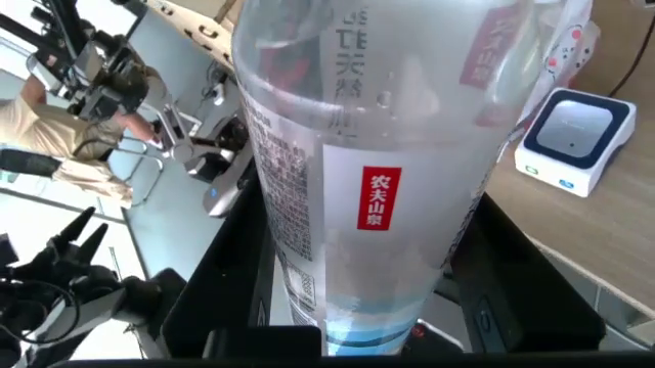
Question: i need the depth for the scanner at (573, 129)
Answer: Looks like 420 mm.

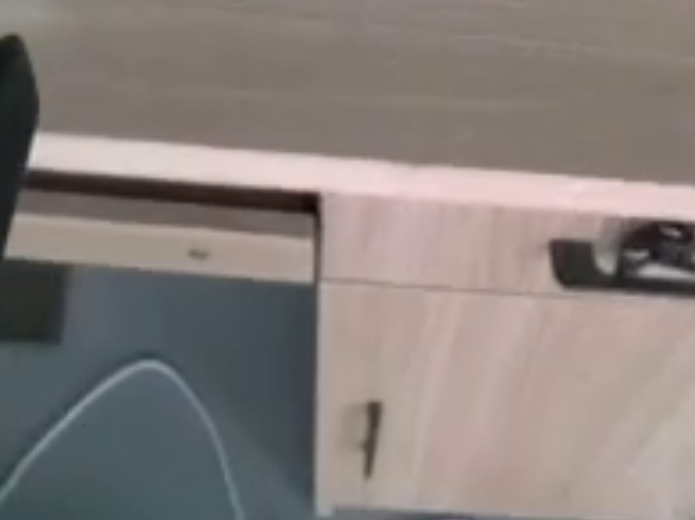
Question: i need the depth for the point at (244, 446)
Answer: Looks like 1121 mm.

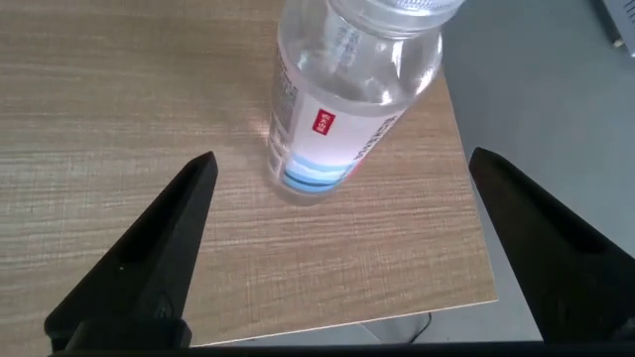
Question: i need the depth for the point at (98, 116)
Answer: Looks like 231 mm.

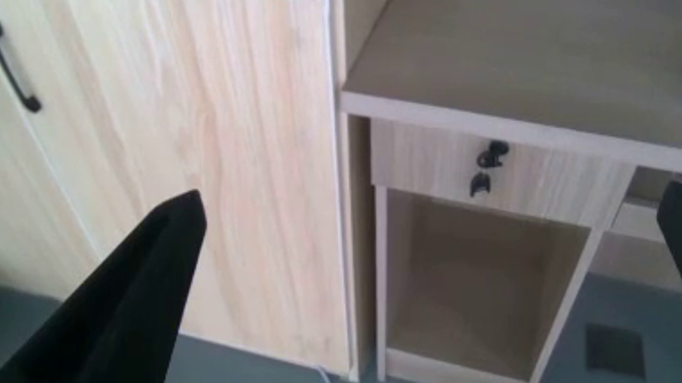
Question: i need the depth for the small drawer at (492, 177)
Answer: Looks like 686 mm.

